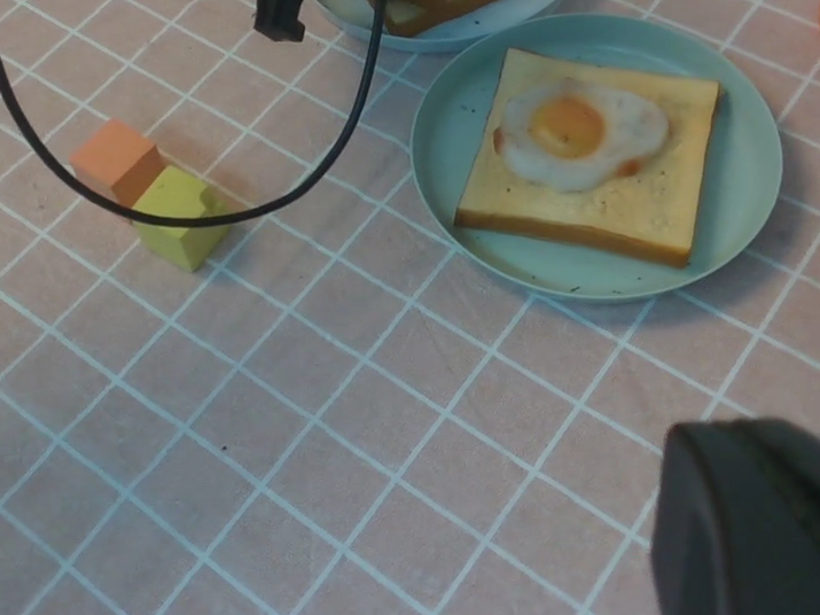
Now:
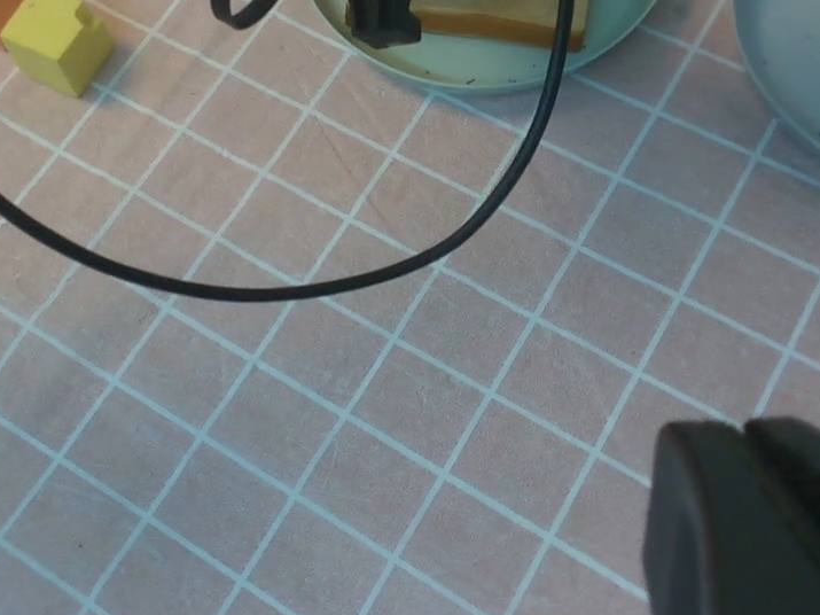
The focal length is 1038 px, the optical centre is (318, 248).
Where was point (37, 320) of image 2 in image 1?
[135, 488]
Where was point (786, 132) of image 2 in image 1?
out of view
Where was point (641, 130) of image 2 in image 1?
[743, 351]
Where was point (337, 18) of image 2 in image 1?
[446, 216]
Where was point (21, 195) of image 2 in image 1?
[131, 362]
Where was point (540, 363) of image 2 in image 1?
[635, 582]
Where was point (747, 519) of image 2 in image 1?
on the gripper
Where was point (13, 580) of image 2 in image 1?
out of view
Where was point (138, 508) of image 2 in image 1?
out of view
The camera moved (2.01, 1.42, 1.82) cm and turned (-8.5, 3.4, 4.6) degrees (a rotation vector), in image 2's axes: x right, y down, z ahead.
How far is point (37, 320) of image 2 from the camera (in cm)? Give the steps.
In image 1: (135, 488)
Lens distortion: small
Without the rotation = (135, 488) rotated by (8.5, -3.4, -4.6) degrees = (89, 348)
Parallax in x = 89 - 37 = 52 px
Pixels from centre = 89 - 318 = -229 px
Depth = (focal length * move right - pixels from centre * move ahead) / parallax = (1038 * 2.01 - (-229) * 1.82) / 52 = (2086.38 - (-416.78)) / 52 = 2503.16 / 52 = 48.1 cm
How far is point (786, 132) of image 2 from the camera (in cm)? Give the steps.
In image 1: out of view, so can't triangulate
Depth ≈ 48.1 cm
